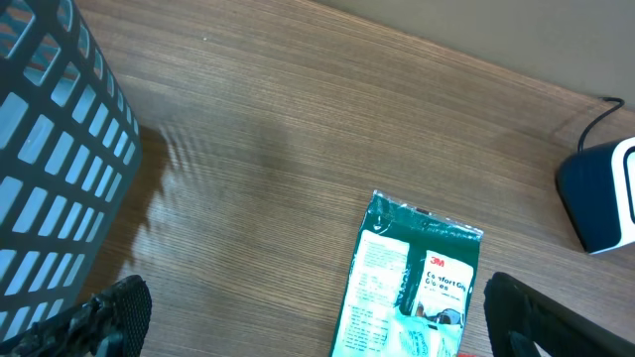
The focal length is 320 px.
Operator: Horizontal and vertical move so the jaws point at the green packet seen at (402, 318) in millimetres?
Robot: Right 80 millimetres, down 179 millimetres
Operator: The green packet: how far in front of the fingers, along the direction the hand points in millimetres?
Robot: 143 millimetres
